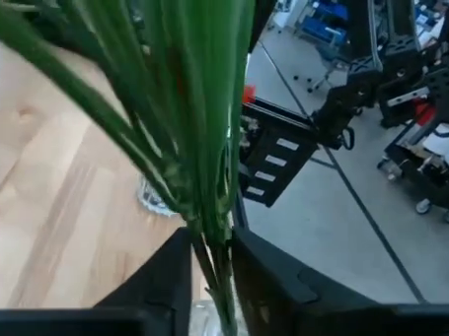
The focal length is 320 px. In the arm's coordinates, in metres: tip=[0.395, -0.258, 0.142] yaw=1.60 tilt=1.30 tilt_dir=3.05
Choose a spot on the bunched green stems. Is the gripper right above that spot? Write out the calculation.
Bunched green stems: at (208, 235)
Going straight down, the gripper lands: below the image
Offset right in the image ≈ -0.005 m
Offset up in the image ≈ -0.008 m (measured parallel to the ground, though from here the point appears above the landing spot)
Image right, in the arm's axes = (cos(yaw), sin(yaw)) = (cos(1.60), sin(1.60)) = (-0.029, 1.000)
Image up, in the arm's axes = (-sin(yaw), cos(yaw)) = (-1.000, -0.029)
Move = offset right × image right + offset up × image up = -0.005 × (-0.029, 1.000) + (-0.008) × (-1.000, -0.029) = (0.008, -0.005) m
New position = tip + move = (0.395, -0.258) + (0.008, -0.005) = (0.403, -0.263) m
Length of the move = √(0.008² + (-0.005)²) = 0.009 m
Lined up (within 0.02 m)? 0.009 < 0.02, so yes
